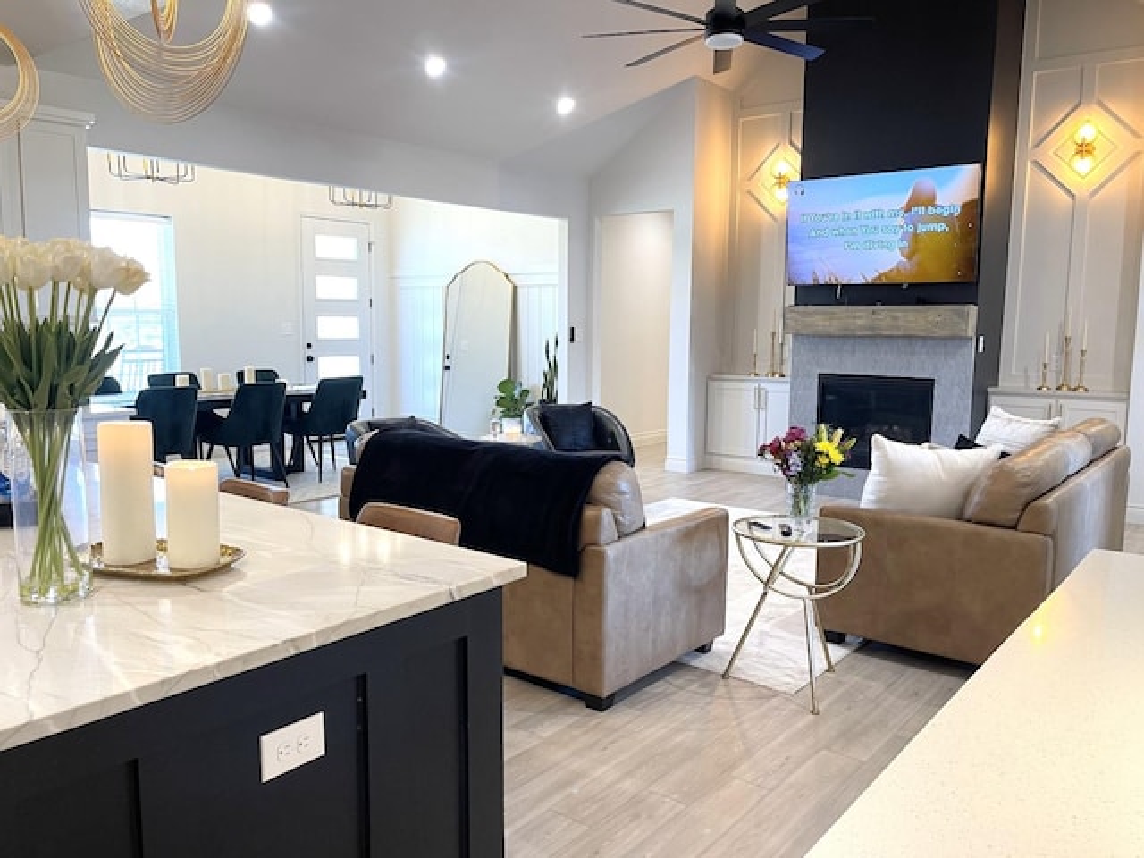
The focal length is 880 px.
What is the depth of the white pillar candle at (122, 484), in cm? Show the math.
Opposite edges: (124, 420), (130, 566)
Physical span ≈ 25.5 cm
Apparent span = √((130 - 124)² + (566 - 420)²) = 146 px
Distance = focal length × physical span / apparent span = 880 × 25.5 / 146 = 153.7 cm
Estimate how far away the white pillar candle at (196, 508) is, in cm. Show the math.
Opposite edges: (190, 459), (194, 570)
Physical span ≈ 19.5 cm
Apparent span = √((194 - 190)² + (570 - 459)²) = 111 px
Distance = focal length × physical span / apparent span = 880 × 19.5 / 111 = 154.6 cm
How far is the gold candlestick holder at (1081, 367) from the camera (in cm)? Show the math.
Opposite edges: (1085, 348), (1079, 392)
Physical span ≈ 33.4 cm
Apparent span = √((1085 - 1079)² + (392 - 348)²) = 44 px
Distance = focal length × physical span / apparent span = 880 × 33.4 / 44 = 668.0 cm
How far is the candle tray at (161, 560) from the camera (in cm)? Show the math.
Opposite edges: (89, 559), (240, 559)
Physical span ≈ 26.6 cm
Apparent span = 240 - 89 = 151 px
Distance = focal length × physical span / apparent span = 880 × 26.6 / 151 = 155.0 cm
